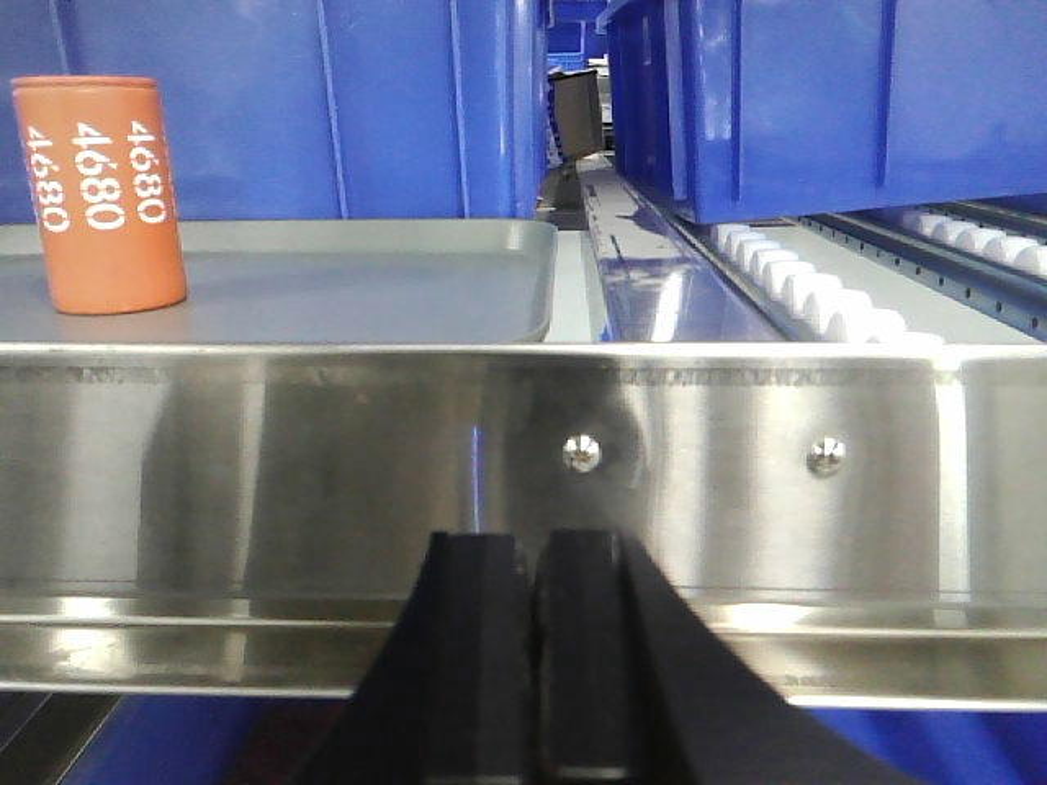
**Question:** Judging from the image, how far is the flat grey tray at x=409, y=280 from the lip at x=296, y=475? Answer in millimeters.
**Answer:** I'd say 175 millimeters.

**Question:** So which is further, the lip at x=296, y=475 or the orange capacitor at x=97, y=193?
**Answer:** The orange capacitor is further.

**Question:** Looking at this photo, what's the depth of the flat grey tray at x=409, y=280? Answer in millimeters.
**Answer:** The camera is 360 millimeters from the flat grey tray at x=409, y=280.

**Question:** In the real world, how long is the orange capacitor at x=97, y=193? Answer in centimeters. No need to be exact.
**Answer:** My estimate is 8 centimeters.

